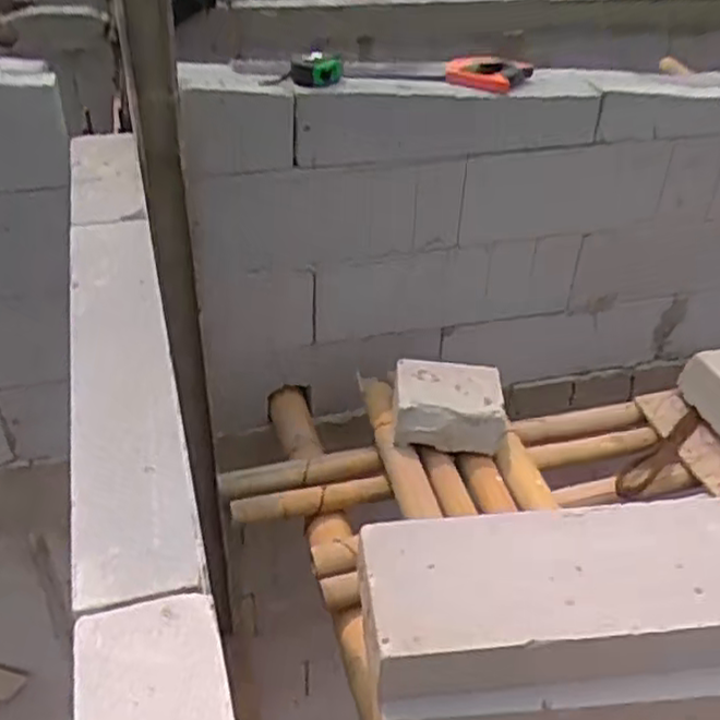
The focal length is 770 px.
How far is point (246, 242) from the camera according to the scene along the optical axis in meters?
1.42

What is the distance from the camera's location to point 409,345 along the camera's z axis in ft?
5.61

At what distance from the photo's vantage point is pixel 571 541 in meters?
1.02

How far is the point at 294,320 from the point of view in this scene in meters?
1.58

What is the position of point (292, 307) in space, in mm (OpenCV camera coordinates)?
(-135, -107, 1549)

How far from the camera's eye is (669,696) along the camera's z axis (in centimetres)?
98.1

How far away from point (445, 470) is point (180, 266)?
621 millimetres

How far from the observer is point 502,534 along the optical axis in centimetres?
102.1

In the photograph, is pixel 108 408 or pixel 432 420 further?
pixel 432 420

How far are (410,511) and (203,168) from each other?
2.354ft

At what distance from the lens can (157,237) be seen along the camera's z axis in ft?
4.55

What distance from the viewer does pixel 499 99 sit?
54.69 inches

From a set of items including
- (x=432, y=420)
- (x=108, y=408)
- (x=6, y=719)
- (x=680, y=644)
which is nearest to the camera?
(x=108, y=408)

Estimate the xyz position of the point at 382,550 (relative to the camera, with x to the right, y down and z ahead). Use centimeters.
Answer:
(2.9, 25.0, 100.6)

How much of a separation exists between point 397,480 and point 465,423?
6.86 inches

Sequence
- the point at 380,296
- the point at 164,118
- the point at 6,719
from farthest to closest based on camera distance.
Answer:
1. the point at 6,719
2. the point at 380,296
3. the point at 164,118

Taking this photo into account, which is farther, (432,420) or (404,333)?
(404,333)

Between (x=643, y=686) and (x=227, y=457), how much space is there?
0.91m

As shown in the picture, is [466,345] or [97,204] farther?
[466,345]

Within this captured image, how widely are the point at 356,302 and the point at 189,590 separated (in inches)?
42.06

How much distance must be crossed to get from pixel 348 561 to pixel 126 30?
3.028 ft

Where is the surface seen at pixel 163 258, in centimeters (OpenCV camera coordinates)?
(-36.3, -18.8, 141.5)

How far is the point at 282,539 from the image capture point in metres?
1.96
